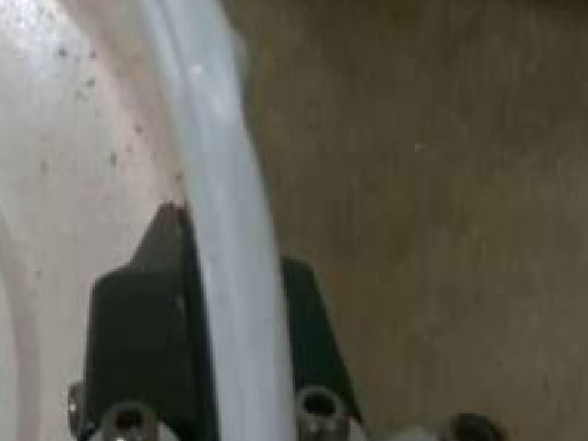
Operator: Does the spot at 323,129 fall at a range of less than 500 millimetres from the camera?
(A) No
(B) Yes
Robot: A
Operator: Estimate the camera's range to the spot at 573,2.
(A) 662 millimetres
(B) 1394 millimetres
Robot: A
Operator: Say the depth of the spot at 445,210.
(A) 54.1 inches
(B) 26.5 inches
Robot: B
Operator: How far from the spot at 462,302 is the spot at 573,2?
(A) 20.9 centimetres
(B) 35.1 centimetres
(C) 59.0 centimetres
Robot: A
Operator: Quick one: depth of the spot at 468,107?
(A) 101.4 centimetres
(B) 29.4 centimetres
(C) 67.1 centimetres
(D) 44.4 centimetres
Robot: C
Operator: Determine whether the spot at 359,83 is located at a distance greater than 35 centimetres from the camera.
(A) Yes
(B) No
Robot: A
